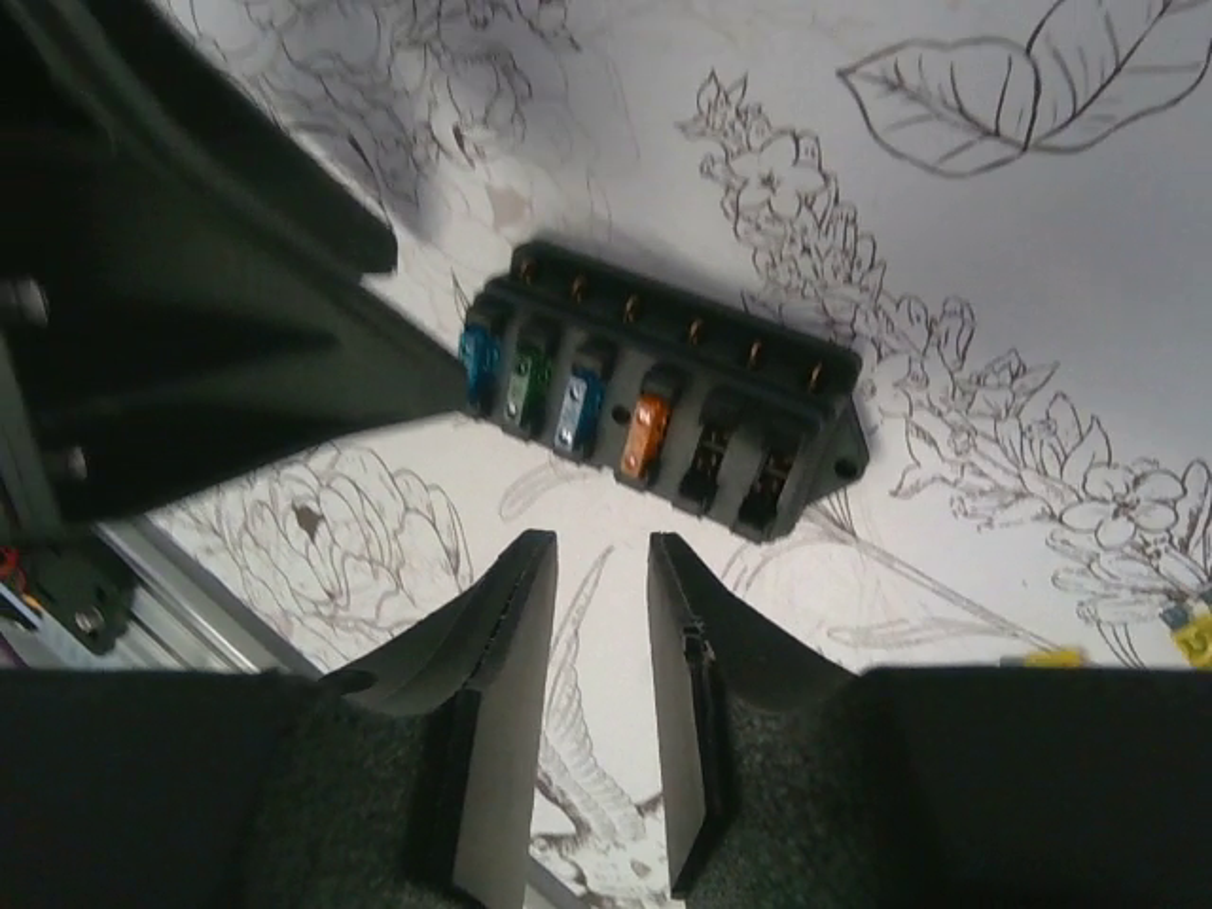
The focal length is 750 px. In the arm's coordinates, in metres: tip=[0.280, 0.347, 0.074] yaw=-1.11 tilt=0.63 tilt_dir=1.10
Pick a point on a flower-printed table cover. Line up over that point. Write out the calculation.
Flower-printed table cover: pixel (949, 188)
Going straight down, the gripper lands at: (649, 481)
Error right in the picture ~ 0.057 m
Error up in the picture ~ 0.067 m
Picture right, in the arm's axes = (cos(yaw), sin(yaw)) = (cos(-1.11), sin(-1.11)) = (0.445, -0.896)
Picture up, in the arm's axes = (-sin(yaw), cos(yaw)) = (0.896, 0.445)
Move = error right * picture right + error up * picture up = 0.057 * (0.445, -0.896) + 0.067 * (0.896, 0.445) = (0.085, -0.021) m
Goal = tip + move = (0.280, 0.347) + (0.085, -0.021) = (0.365, 0.326) m
Distance to move = sqrt(0.085**2 + (-0.021)**2) = 0.088 m
Lined up before moving (within 0.02 m)? 0.088 >= 0.02, so no
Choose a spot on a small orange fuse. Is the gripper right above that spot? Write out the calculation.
Small orange fuse: pixel (650, 417)
Going straight down, the gripper lands at: (649, 481)
Error right in the picture ~ 0.002 m
Error up in the picture ~ 0.018 m
Picture right, in the arm's axes = (cos(yaw), sin(yaw)) = (cos(-1.11), sin(-1.11)) = (0.445, -0.896)
Picture up, in the arm's axes = (-sin(yaw), cos(yaw)) = (0.896, 0.445)
Move = error right * picture right + error up * picture up = 0.002 * (0.445, -0.896) + 0.018 * (0.896, 0.445) = (0.017, 0.006) m
Goal = tip + move = (0.280, 0.347) + (0.017, 0.006) = (0.297, 0.353) m
Distance to move = sqrt(0.017**2 + 0.006**2) = 0.018 m
Lined up (within 0.02 m)? 0.018 < 0.02, so yes
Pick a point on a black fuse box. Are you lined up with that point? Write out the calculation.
Black fuse box: pixel (712, 408)
Going straight down, the gripper lands at: (649, 481)
Error right in the picture ~ 0.015 m
Error up in the picture ~ 0.021 m
Picture right, in the arm's axes = (cos(yaw), sin(yaw)) = (cos(-1.11), sin(-1.11)) = (0.445, -0.896)
Picture up, in the arm's axes = (-sin(yaw), cos(yaw)) = (0.896, 0.445)
Move = error right * picture right + error up * picture up = 0.015 * (0.445, -0.896) + 0.021 * (0.896, 0.445) = (0.025, -0.004) m
Goal = tip + move = (0.280, 0.347) + (0.025, -0.004) = (0.305, 0.343) m
Distance to move = sqrt(0.025**2 + (-0.004)**2) = 0.025 m
Lined up (within 0.02 m)? 0.025 >= 0.02, so no
